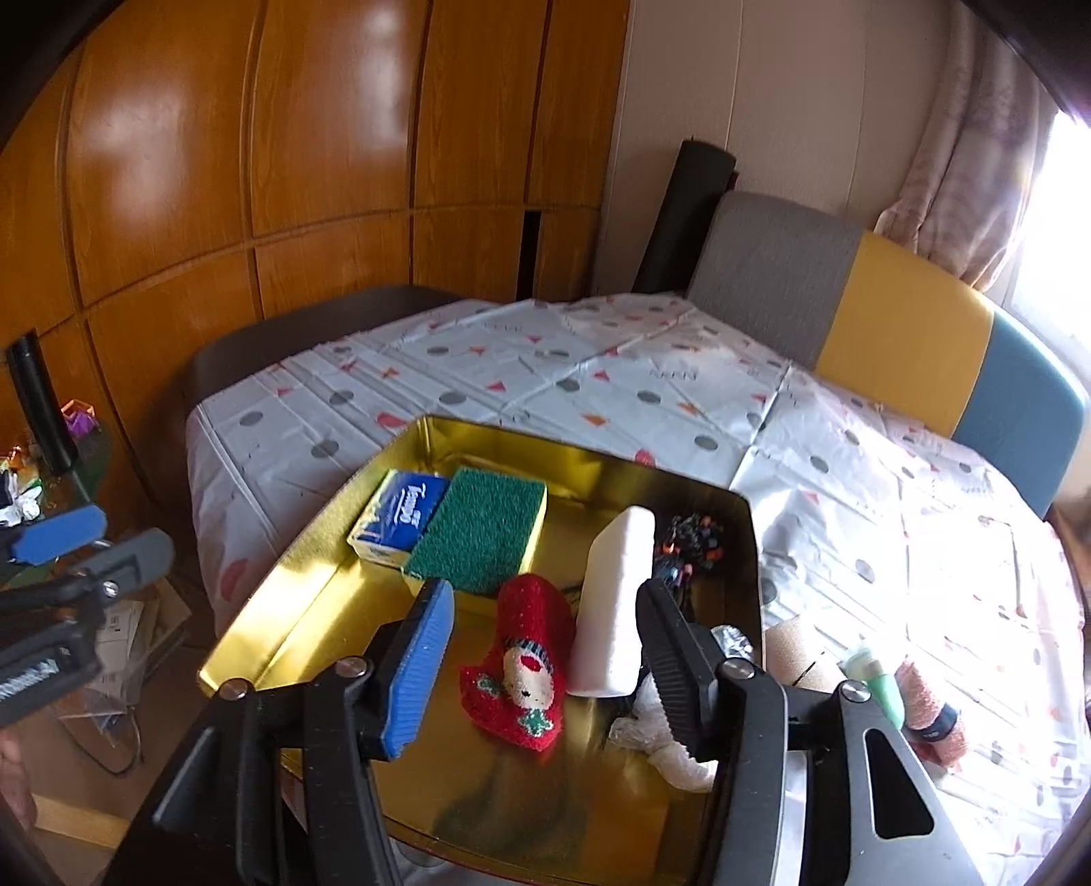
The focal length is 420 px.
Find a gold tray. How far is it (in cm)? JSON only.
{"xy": [585, 810], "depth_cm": 16.6}
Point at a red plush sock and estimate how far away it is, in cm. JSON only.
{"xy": [513, 696], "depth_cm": 17.9}
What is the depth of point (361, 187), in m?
0.69
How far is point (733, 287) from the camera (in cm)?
87.0
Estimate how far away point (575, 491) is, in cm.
34.3
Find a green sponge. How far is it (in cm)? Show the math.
Location: (483, 530)
Edge pixels: (433, 516), (535, 546)
Apparent size = √((535 − 433)² + (546 − 516)²) = 106 px
True size ≈ 7.2 cm
Depth = focal length × true size / apparent size = 420 × 7.2 / 106 = 28.5 cm
